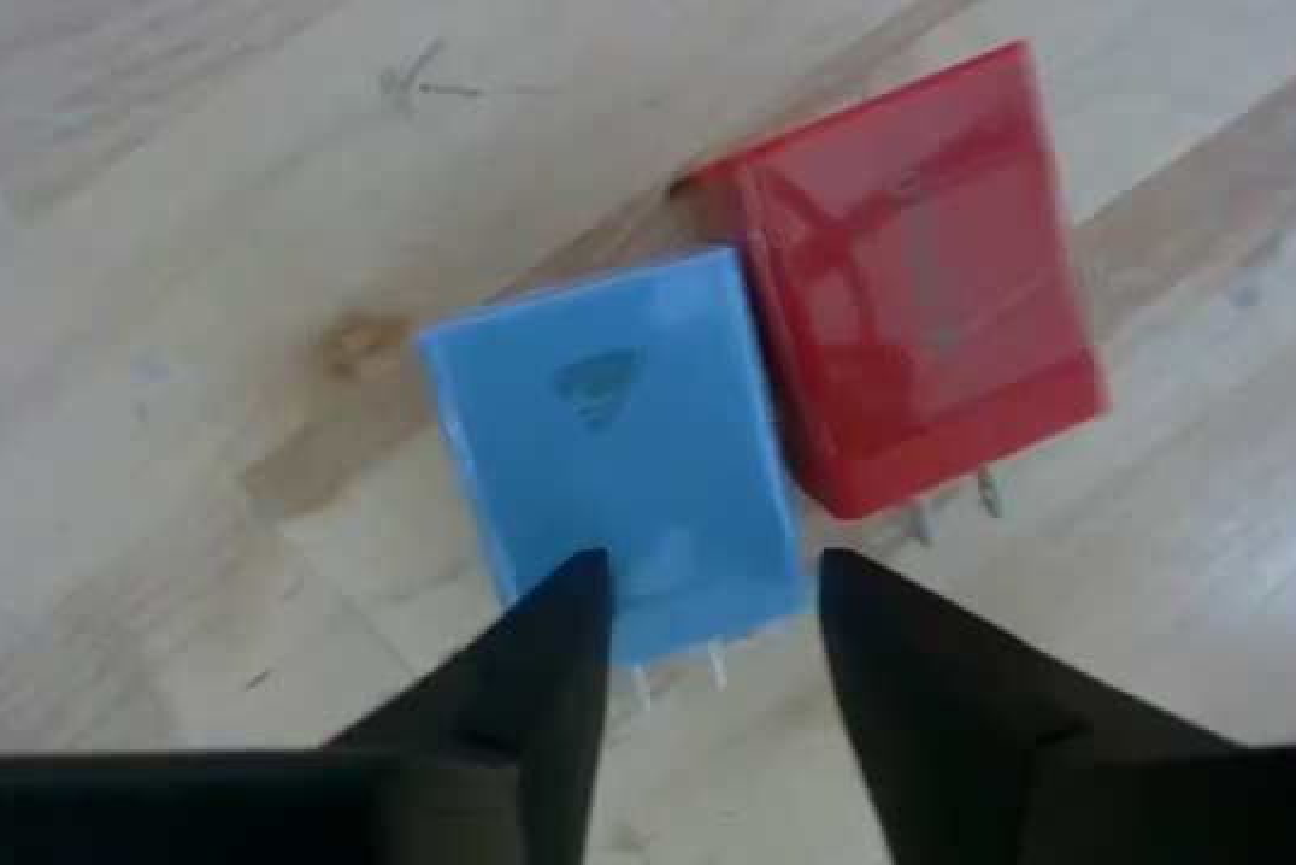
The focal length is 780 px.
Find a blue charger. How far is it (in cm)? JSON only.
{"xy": [596, 379], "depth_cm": 10.5}
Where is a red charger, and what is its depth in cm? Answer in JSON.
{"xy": [890, 213], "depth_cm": 10.5}
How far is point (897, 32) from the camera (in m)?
0.123
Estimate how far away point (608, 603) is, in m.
0.099
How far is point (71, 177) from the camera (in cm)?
11.7
